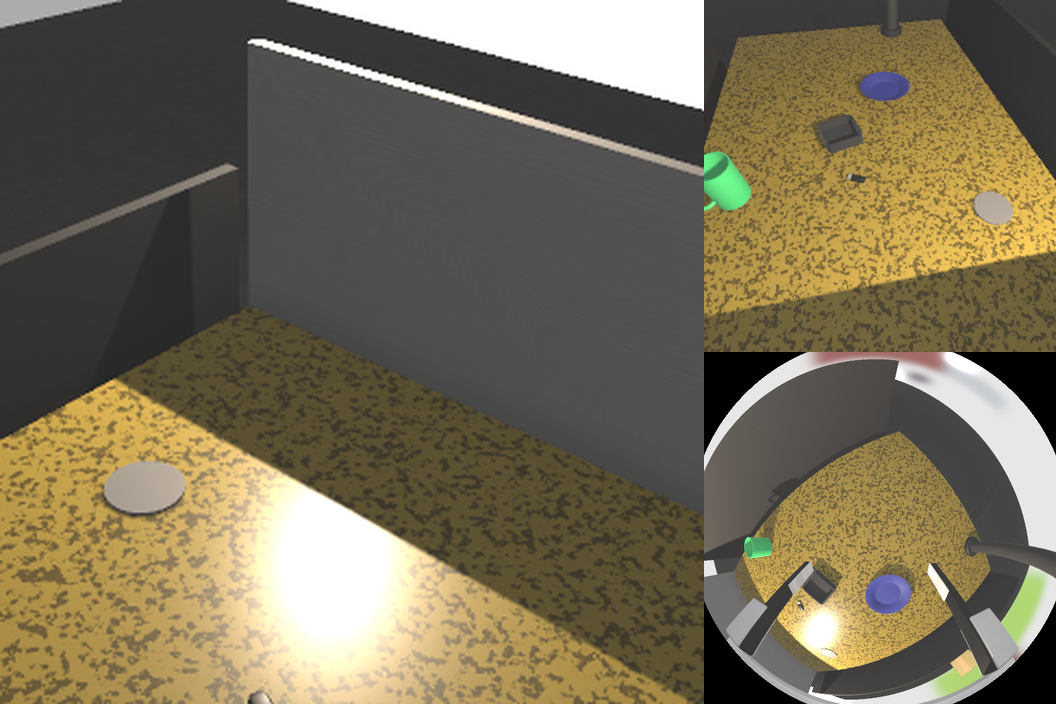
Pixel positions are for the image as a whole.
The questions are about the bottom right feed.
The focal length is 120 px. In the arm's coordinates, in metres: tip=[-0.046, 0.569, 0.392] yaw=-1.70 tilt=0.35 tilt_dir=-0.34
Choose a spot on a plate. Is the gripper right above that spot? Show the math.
Plate: pixel (887, 594)
Where the gripper would land: (869, 546)
Gap right in the image ≈ 0.061 m
Gap up in the image ≈ -0.174 m
Image right, in the arm's axes = (cos(yaw), sin(yaw)) = (cos(-1.70), sin(-1.70)) = (-0.129, -0.992)
Image up, in the arm's axes = (-sin(yaw), cos(yaw)) = (0.992, -0.129)
Move = gap right × image right + gap up × image up = 0.061 × (-0.129, -0.992) + (-0.174) × (0.992, -0.129) = (-0.180, -0.038) m
Target = tip + move = (-0.046, 0.569) + (-0.180, -0.038) = (-0.226, 0.531) m
Length of the move = √((-0.180)² + (-0.038)²) = 0.184 m
Lined up (within 0.02 m)? 0.184 ≥ 0.02, so no
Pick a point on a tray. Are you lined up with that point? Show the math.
Tray: pixel (819, 587)
Where the gripper would land: (869, 546)
Gap right in the image ≈ -0.188 m
Gap up in the image ≈ -0.158 m
Image right, in the arm's axes = (cos(yaw), sin(yaw)) = (cos(-1.70), sin(-1.70)) = (-0.129, -0.992)
Image up, in the arm's axes = (-sin(yaw), cos(yaw)) = (0.992, -0.129)
Move = gap right × image right + gap up × image up = -0.188 × (-0.129, -0.992) + (-0.158) × (0.992, -0.129) = (-0.132, 0.207) m
Target = tip + move = (-0.046, 0.569) + (-0.132, 0.207) = (-0.178, 0.776) m
Length of the move = √((-0.132)² + 0.207²) = 0.246 m
Lined up (within 0.02 m)? 0.246 ≥ 0.02, so no
